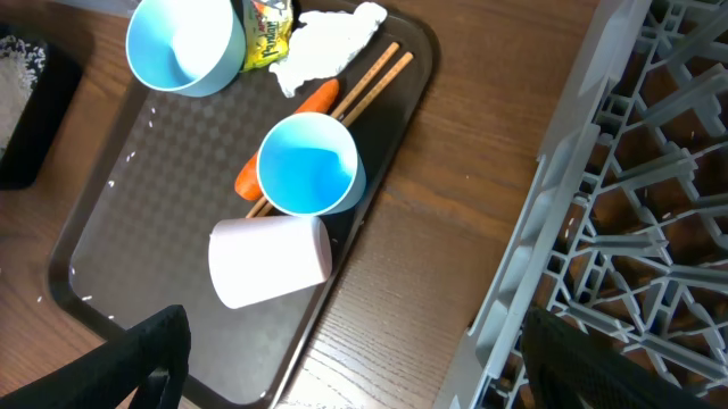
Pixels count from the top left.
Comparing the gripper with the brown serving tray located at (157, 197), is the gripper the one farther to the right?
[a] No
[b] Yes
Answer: b
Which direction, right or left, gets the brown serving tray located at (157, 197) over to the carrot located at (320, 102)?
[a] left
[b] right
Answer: b
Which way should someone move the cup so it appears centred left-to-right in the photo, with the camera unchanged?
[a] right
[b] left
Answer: a
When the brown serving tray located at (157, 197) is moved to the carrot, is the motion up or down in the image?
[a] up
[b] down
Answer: a
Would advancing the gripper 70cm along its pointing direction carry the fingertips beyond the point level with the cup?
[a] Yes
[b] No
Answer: a
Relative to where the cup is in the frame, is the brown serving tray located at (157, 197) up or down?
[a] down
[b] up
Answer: a
